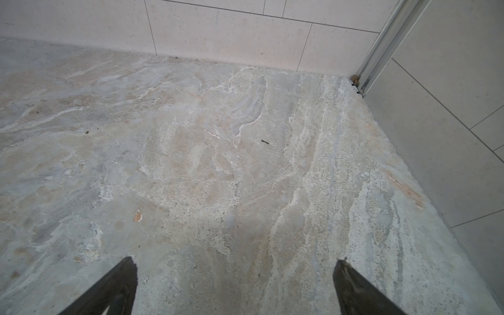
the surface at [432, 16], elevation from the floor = 11 cm.
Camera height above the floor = 17 cm.
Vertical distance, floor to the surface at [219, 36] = 3 cm.
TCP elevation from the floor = 7 cm.
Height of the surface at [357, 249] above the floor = 0 cm.
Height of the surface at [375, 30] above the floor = 7 cm.
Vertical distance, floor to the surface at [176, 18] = 5 cm.
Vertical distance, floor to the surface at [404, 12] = 10 cm.
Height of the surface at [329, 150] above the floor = 0 cm.
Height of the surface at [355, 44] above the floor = 4 cm.
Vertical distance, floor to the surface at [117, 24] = 3 cm.
